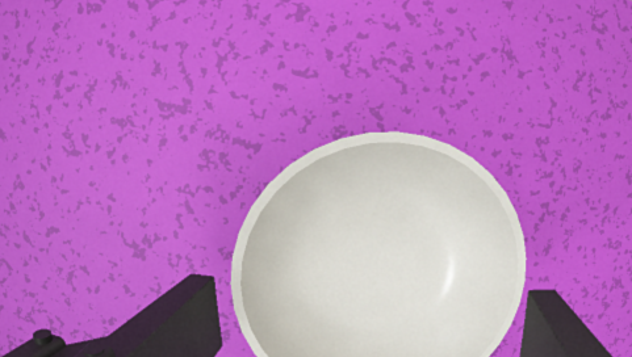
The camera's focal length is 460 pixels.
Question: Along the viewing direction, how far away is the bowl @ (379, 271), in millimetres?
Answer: 161 mm

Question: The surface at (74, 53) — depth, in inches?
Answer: 5.9 in

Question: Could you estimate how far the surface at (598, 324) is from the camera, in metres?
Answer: 0.175 m

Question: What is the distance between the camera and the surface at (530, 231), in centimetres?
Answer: 16.6 cm

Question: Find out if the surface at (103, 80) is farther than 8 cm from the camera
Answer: yes

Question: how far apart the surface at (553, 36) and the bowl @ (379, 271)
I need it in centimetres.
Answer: 11.3 cm

